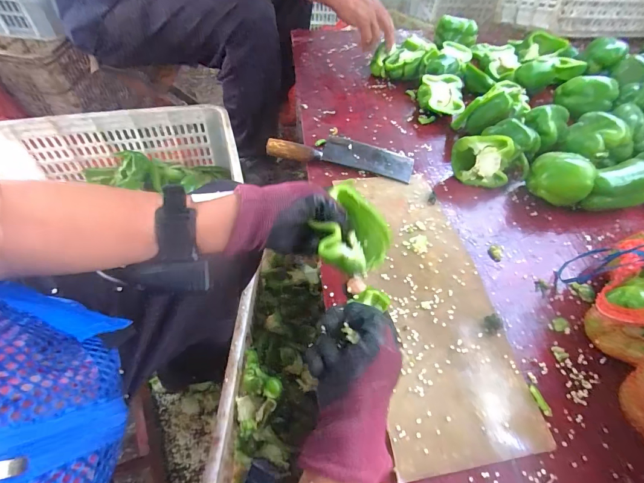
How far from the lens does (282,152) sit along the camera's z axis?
1.956 feet

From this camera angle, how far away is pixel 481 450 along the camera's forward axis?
14.66 inches

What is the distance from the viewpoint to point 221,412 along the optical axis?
45.1cm

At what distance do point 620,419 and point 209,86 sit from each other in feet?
4.10

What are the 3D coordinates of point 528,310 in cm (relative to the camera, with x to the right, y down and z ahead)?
(28.8, 9.6, 47.6)

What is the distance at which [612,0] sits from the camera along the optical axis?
2.660ft

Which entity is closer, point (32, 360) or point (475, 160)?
point (32, 360)

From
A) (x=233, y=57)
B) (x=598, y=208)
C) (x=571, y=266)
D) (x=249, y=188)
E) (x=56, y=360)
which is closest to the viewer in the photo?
(x=56, y=360)

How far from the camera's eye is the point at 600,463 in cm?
37.2

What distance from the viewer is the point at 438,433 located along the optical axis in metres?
0.38

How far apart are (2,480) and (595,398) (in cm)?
54.6

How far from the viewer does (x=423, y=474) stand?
1.167 ft

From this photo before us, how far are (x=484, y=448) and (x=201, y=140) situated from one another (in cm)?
82.0

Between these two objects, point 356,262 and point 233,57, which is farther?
point 233,57

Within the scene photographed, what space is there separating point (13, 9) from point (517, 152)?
109.3 centimetres

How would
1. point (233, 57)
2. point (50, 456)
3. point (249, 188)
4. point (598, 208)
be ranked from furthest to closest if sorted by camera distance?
point (233, 57) > point (598, 208) > point (249, 188) > point (50, 456)

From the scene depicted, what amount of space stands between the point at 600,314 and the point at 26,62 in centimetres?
123.1

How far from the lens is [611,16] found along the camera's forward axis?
83.5cm

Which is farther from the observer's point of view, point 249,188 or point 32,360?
point 249,188

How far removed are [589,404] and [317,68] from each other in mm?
764

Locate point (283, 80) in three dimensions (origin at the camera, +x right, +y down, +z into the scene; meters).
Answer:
(-0.082, -0.344, 0.730)

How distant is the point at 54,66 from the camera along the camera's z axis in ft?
2.75

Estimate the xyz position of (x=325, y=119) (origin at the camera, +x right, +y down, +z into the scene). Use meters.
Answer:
(0.008, -0.241, 0.679)
